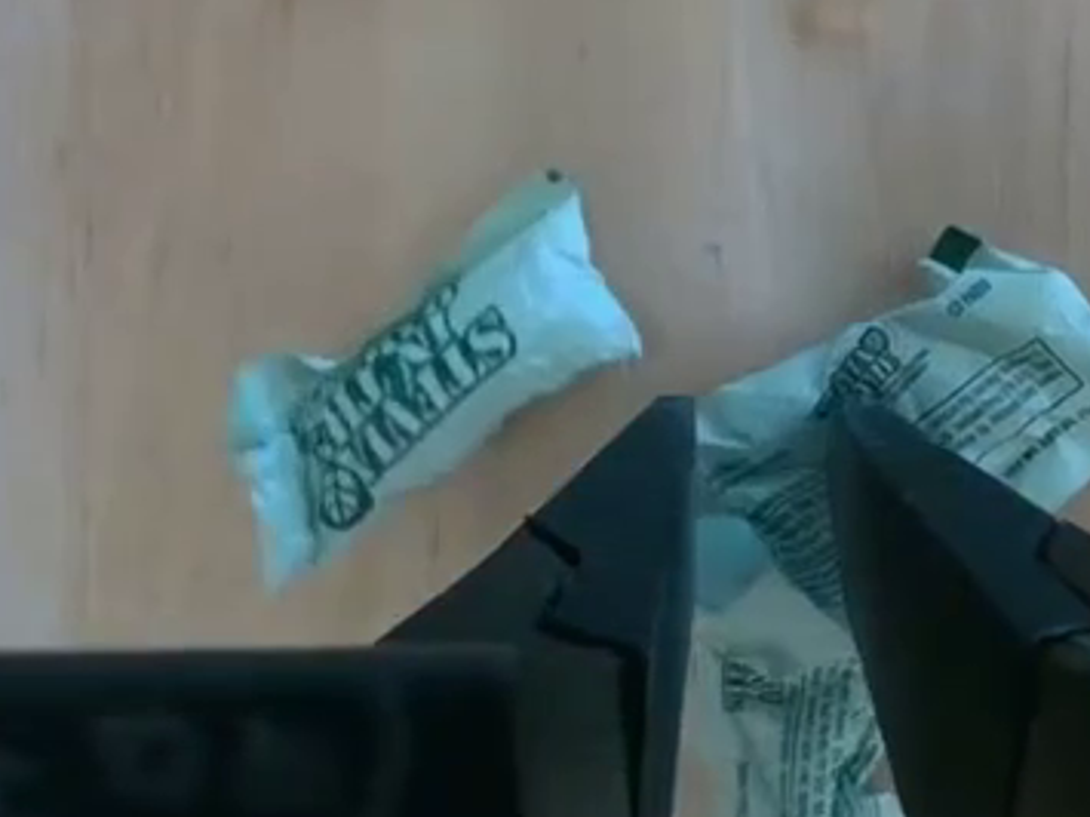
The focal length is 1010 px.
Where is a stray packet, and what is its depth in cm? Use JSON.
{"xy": [357, 428], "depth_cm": 11.3}
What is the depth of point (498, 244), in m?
0.11
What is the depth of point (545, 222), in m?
0.11
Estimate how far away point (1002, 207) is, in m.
0.11
